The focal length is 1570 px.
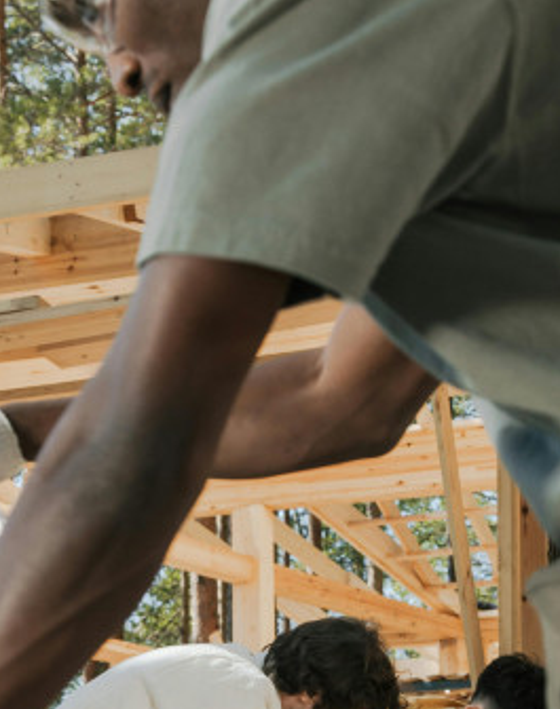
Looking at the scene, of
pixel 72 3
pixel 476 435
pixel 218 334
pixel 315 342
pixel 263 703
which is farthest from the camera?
pixel 476 435

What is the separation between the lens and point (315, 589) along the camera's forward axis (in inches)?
445

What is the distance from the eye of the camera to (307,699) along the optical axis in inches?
174

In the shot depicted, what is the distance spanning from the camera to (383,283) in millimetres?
1110

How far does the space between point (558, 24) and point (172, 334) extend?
0.33 meters

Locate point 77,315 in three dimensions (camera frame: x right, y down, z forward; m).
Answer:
(-0.88, -0.17, 6.76)

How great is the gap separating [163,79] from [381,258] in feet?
1.32

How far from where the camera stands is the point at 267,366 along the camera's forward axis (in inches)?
69.8

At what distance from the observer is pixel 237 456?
5.66 ft

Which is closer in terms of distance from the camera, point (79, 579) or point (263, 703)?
point (79, 579)

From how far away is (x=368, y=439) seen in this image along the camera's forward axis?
5.60 feet

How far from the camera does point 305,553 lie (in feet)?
38.9

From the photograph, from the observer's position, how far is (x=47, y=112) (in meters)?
17.2

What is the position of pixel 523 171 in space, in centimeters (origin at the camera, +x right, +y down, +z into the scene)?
(16, -12, 107)

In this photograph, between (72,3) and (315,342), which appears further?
(315,342)

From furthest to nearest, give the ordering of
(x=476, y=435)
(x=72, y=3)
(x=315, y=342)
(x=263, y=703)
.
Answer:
(x=476, y=435), (x=315, y=342), (x=263, y=703), (x=72, y=3)

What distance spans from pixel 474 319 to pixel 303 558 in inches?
430

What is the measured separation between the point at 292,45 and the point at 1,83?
17229 millimetres

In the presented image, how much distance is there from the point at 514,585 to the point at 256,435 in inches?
183

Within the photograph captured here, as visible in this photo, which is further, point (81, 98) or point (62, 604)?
point (81, 98)

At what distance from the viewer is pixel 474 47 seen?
1.00 metres

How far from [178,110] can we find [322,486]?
28.8ft

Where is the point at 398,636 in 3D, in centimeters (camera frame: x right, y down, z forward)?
(105, 251, 1390)
